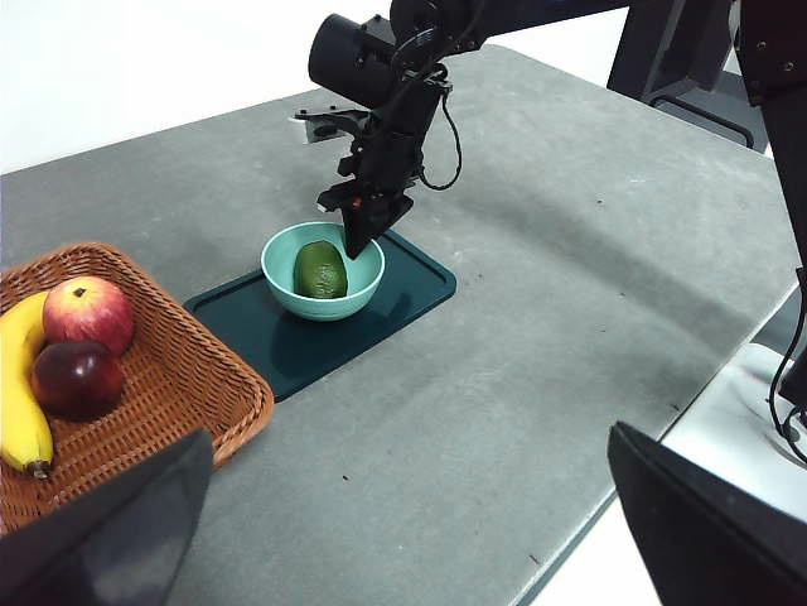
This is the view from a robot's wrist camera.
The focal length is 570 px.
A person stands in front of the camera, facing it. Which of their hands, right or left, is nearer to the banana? right
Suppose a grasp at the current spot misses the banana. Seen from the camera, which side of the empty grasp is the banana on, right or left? left
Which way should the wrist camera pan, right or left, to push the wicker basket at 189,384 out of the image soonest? right
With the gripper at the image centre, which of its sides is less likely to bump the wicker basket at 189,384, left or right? right
